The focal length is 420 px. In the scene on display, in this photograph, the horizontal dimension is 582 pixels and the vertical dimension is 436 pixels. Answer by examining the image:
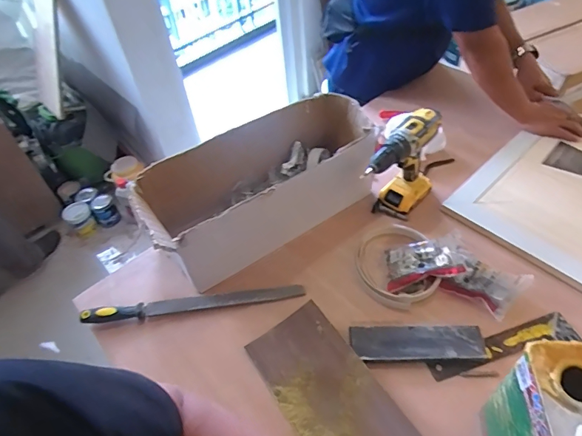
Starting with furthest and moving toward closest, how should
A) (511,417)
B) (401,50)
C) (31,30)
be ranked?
(31,30), (401,50), (511,417)

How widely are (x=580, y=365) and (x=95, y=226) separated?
1.963 metres

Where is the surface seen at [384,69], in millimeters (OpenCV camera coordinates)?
(266, -425, 1198)

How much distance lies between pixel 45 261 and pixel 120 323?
1355 millimetres

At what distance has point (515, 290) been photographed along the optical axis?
731 millimetres

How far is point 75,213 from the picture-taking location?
6.388 ft

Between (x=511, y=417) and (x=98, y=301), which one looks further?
(x=98, y=301)

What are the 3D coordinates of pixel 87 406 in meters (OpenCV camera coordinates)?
(-0.119, 0.110, 0.246)

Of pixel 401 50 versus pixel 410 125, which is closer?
pixel 410 125

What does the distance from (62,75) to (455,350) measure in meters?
2.048

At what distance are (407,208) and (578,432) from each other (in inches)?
21.00

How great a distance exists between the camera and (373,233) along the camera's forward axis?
2.914 feet

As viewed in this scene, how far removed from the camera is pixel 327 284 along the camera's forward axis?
81.6 centimetres

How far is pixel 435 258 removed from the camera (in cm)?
77.5

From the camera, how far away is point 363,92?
1.264 m

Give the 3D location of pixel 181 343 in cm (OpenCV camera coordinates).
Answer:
(-19.6, 22.6, 75.7)

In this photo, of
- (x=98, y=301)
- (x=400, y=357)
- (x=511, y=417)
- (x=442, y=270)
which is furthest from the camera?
(x=98, y=301)

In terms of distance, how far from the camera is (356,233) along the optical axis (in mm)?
901

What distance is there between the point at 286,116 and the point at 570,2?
1.682m

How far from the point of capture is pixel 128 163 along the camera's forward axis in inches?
75.26

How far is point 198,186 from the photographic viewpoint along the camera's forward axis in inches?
35.41

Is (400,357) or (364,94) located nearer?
(400,357)

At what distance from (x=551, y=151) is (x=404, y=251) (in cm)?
49.0
